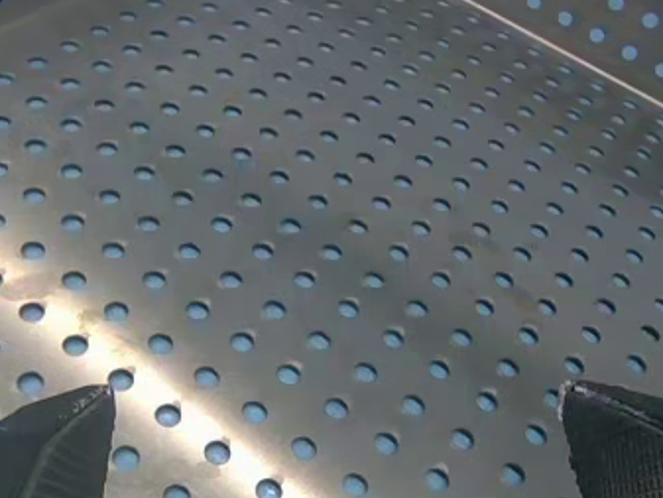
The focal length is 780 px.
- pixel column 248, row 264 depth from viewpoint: 9.7 inches
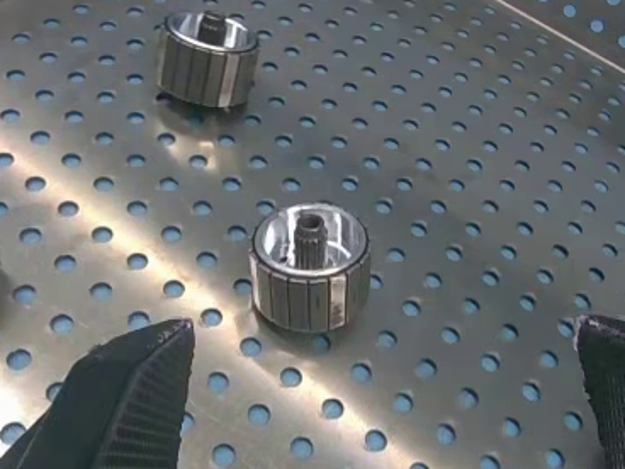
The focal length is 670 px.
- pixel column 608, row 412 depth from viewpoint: 3.7 inches
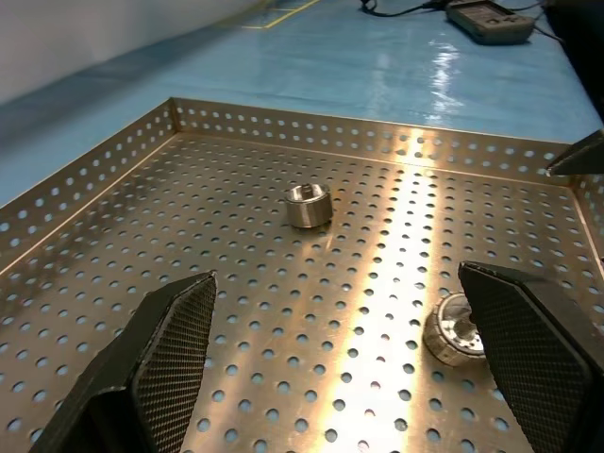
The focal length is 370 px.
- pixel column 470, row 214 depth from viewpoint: 11.1 inches
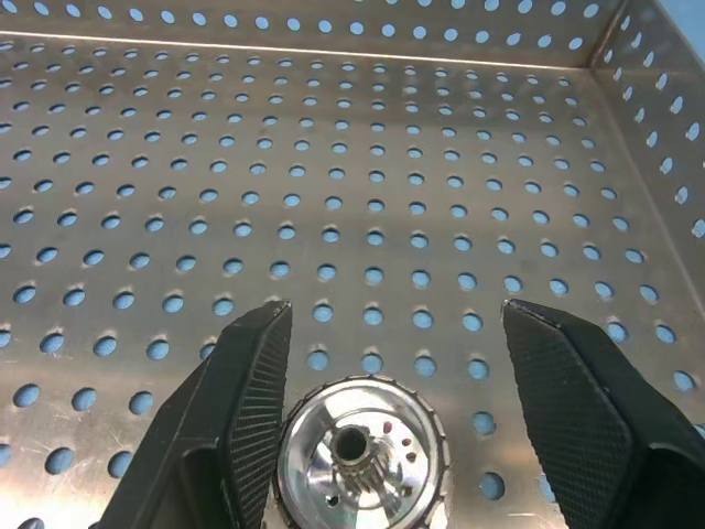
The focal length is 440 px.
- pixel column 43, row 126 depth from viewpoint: 7.6 inches
